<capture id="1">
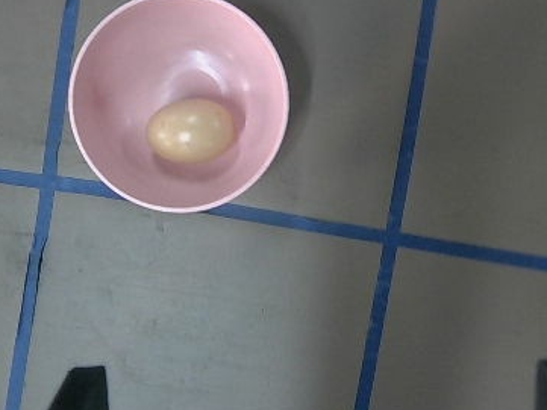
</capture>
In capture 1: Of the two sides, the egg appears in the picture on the left.
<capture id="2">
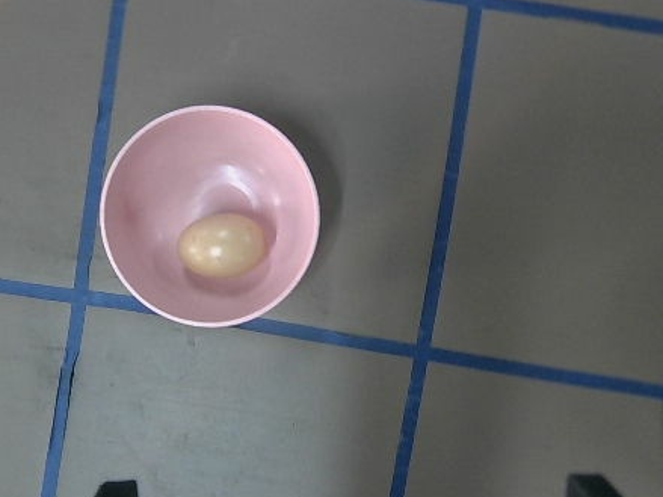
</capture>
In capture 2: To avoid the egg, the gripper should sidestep right.
